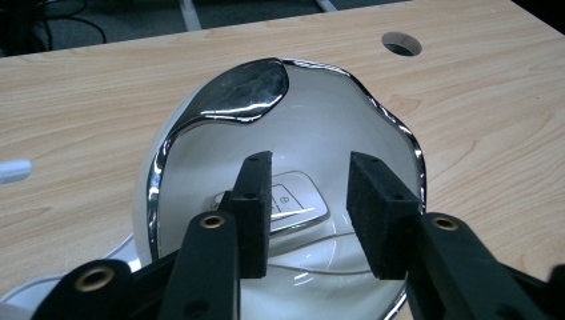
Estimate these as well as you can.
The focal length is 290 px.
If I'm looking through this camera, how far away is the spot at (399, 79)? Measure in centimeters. Approximately 31.1 centimeters.
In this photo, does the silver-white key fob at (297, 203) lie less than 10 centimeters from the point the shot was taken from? No.
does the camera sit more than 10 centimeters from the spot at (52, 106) Yes.
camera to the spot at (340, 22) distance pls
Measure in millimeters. Approximately 360 millimeters.
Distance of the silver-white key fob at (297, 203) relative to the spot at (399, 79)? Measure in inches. Approximately 8.4 inches.
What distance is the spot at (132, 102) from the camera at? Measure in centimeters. Approximately 25.2 centimeters.
